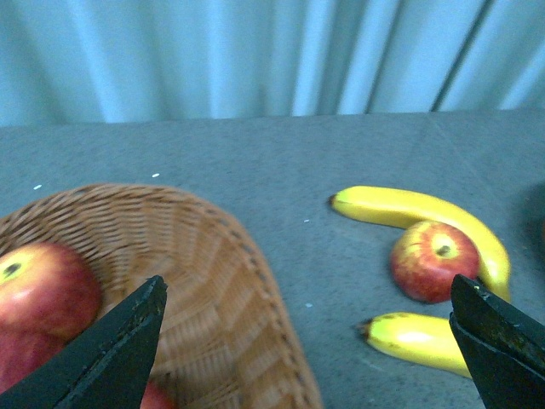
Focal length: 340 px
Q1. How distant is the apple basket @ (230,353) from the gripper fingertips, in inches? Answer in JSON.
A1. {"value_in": 7}

